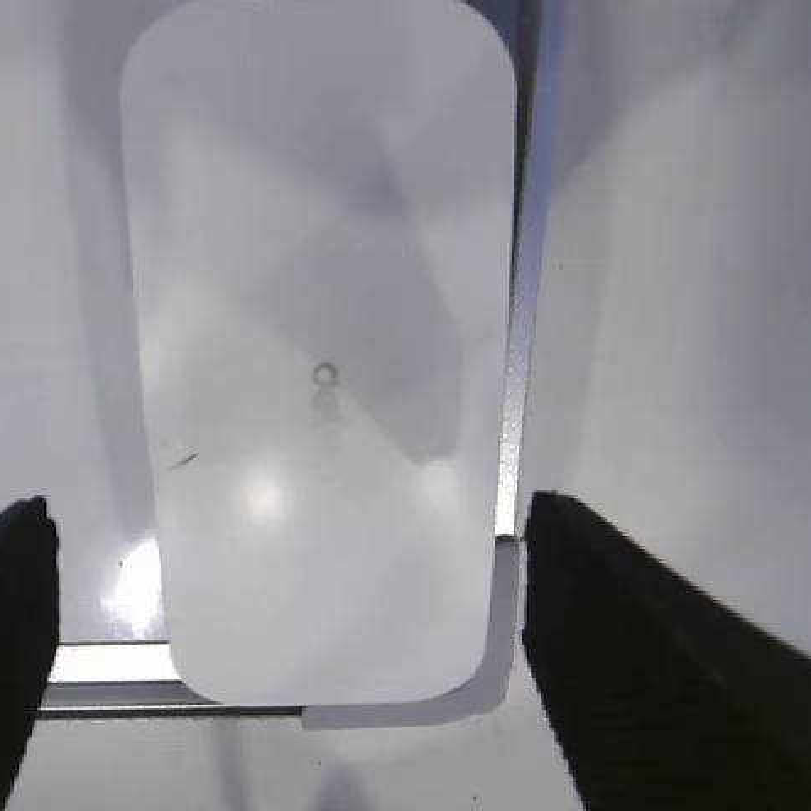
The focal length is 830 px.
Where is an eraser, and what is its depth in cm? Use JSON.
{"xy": [320, 347], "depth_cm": 13.6}
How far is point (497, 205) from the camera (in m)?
0.132
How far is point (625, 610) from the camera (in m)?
0.088
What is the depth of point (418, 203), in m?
0.132
